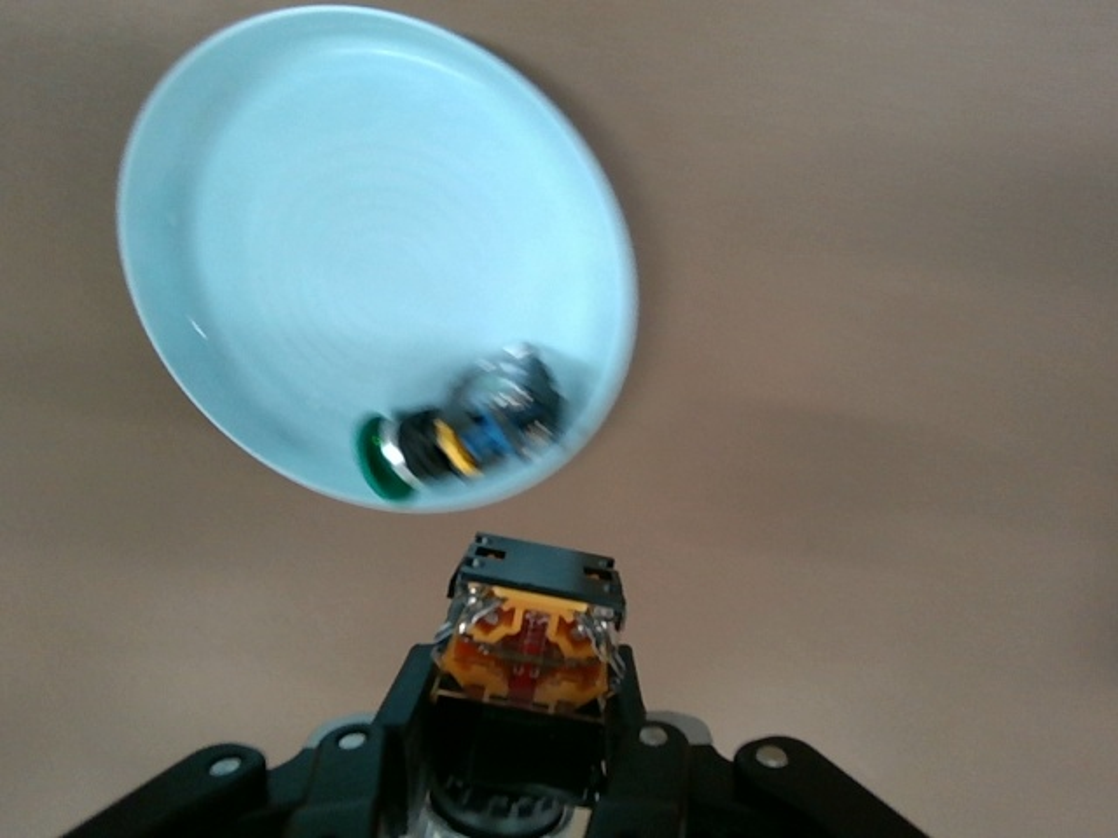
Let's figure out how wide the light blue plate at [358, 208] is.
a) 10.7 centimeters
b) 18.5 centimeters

b)

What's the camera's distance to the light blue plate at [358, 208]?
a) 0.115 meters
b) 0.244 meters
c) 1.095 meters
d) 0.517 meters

b)

